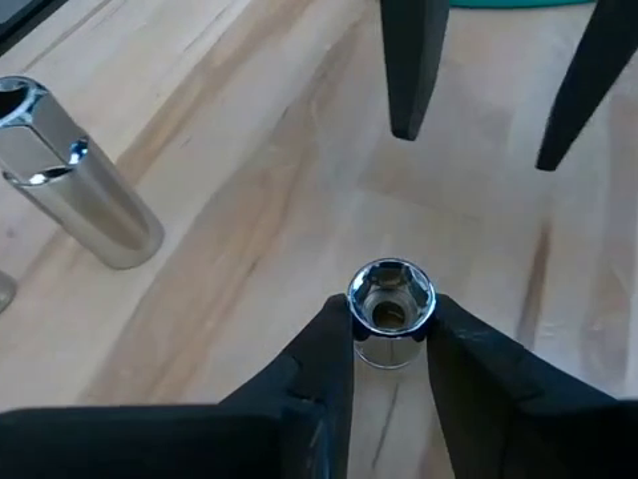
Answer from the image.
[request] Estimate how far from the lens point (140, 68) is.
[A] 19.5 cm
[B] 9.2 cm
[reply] [A] 19.5 cm
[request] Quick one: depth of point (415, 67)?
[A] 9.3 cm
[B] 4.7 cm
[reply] [A] 9.3 cm
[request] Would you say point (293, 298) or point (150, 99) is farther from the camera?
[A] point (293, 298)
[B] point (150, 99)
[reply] [B] point (150, 99)
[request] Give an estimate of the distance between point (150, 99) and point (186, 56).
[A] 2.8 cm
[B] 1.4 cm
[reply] [A] 2.8 cm
